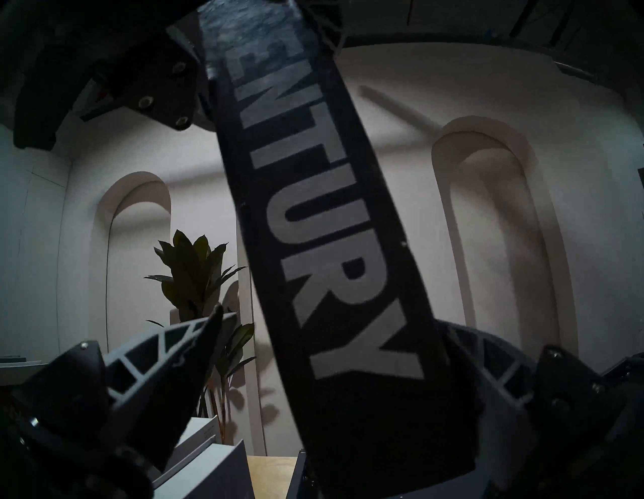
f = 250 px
What's the camera's distance to the spot at pixel x=448, y=158?
A: 1.69 metres
B: 0.63 metres
C: 1.03 metres
D: 0.38 metres
A: 1.69 metres

Is the distance from the camera to the spot at pixel x=97, y=196 smaller than the distance from the camera to the spot at pixel x=526, y=117?
A: Yes
B: No
B: No

Would you say the spot at pixel x=251, y=334 is behind the spot at pixel x=125, y=160, depth-wise, from the camera's view?
A: No
B: Yes
A: No

Depth to the spot at pixel x=468, y=107, please.
A: 0.73 metres
B: 3.27 metres
C: 0.34 metres
D: 1.54 metres
D: 1.54 metres

The spot at pixel x=113, y=328 is how far from the camera?
A: 1.09 metres
B: 1.71 metres
B: 1.71 metres

how far is it the spot at pixel x=251, y=334 to the spot at pixel x=97, y=196
A: 1.75 metres
B: 0.92 metres
A: 1.75 metres

distance the spot at pixel x=468, y=107 and the spot at pixel x=125, y=160
A: 1.28 metres
B: 2.66 metres
B: 2.66 metres

